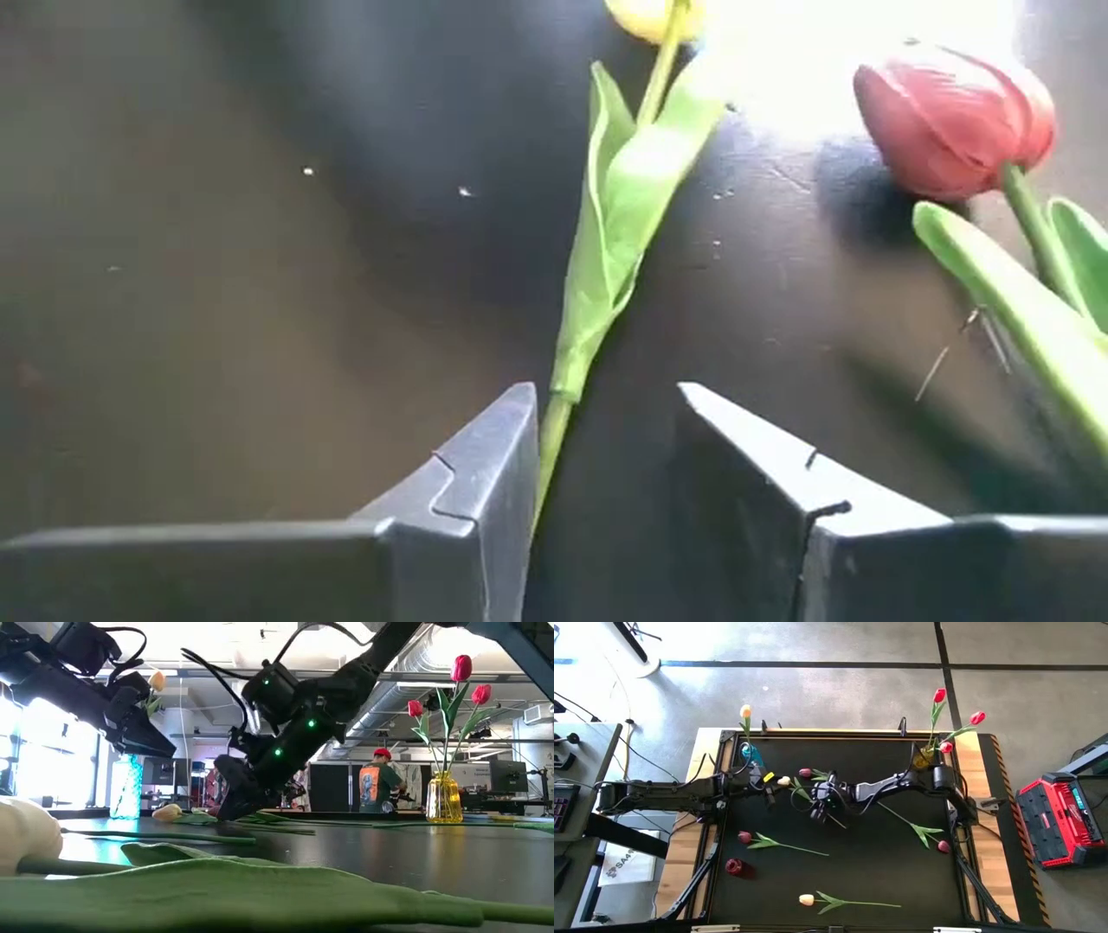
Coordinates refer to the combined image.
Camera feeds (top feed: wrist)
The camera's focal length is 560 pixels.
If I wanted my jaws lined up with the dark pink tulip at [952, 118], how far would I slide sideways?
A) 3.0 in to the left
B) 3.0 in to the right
B
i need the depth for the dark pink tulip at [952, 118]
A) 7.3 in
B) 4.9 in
B
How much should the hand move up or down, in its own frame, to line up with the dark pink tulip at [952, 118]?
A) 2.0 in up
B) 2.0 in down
A
